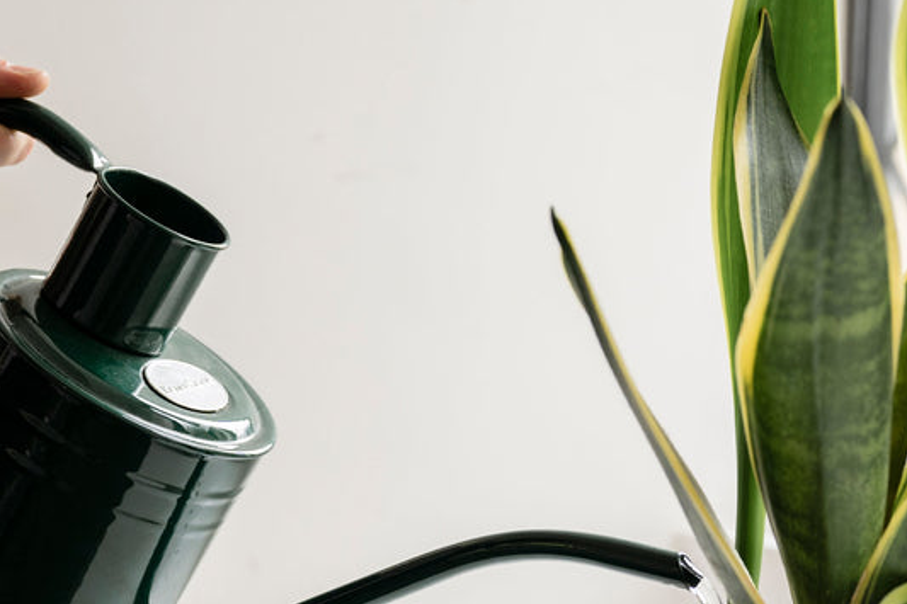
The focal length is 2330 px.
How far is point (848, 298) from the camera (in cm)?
91.1
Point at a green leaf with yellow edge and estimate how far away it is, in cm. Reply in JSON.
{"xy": [827, 375], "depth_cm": 92.5}
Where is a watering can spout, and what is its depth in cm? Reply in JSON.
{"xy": [417, 577], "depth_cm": 95.8}
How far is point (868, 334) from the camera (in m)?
0.92
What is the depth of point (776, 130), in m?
1.02
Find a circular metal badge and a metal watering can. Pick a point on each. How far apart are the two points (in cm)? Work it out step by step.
Circular metal badge: pixel (186, 385), depth ~ 99.3 cm
Metal watering can: pixel (99, 458), depth ~ 95.0 cm
Gap across the image ~ 4.6 cm
Depth gap = 99.3 - 95.0 = 4.3 cm
Distance = sqrt(gap across the image**2 + depth gap**2) = sqrt(4.6**2 + 4.3**2) = 6.3 cm
